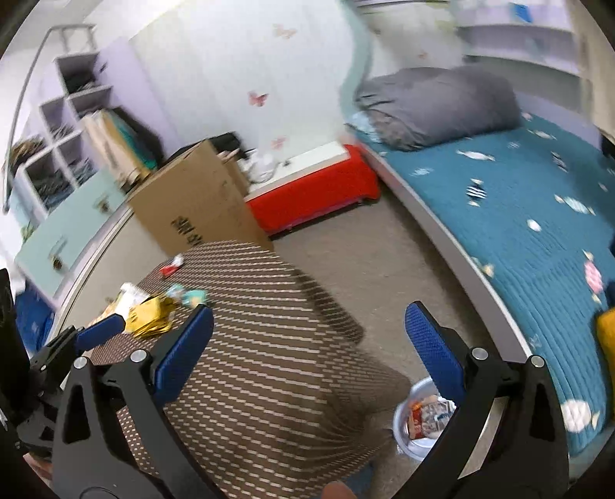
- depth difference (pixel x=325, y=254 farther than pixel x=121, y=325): 119.8 centimetres
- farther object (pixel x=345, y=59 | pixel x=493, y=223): pixel x=345, y=59
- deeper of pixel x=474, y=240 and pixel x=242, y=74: pixel x=242, y=74
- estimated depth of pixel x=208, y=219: 107.2 centimetres
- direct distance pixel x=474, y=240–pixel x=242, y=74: 154.4 centimetres
